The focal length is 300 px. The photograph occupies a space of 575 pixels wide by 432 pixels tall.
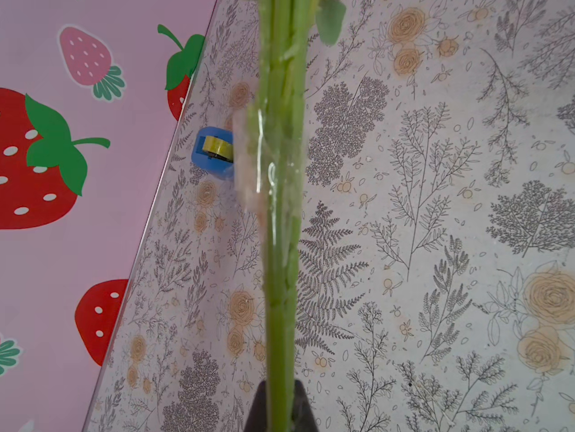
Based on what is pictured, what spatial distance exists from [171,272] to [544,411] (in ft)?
1.500

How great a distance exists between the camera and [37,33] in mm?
358

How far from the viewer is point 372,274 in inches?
12.35

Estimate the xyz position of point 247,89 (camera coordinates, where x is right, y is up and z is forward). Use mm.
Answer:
(-61, 175, 450)

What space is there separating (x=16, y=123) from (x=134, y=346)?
34.2cm

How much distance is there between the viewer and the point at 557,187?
249 millimetres

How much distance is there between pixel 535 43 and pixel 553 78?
3.6 cm

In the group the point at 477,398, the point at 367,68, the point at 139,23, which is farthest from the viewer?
the point at 139,23

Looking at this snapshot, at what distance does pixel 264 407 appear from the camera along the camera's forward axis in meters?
0.076

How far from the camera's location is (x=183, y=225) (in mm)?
481

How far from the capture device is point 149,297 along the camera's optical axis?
497mm

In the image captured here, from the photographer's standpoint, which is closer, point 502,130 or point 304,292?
point 502,130

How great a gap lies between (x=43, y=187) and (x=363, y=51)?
43.5cm

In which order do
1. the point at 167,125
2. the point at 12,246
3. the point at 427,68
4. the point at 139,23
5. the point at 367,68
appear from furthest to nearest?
the point at 167,125
the point at 139,23
the point at 12,246
the point at 367,68
the point at 427,68

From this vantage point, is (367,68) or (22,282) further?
(22,282)

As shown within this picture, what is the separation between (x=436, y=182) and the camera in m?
0.295

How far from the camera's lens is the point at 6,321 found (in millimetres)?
385

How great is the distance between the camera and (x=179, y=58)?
50.8 centimetres

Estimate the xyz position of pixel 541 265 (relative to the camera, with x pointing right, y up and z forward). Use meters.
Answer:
(0.205, -0.038, 0.246)

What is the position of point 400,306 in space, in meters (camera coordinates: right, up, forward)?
(0.110, -0.083, 0.296)

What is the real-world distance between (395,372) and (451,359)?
0.051 meters

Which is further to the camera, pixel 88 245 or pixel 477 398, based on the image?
pixel 88 245

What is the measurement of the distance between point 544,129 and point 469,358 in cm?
19.3
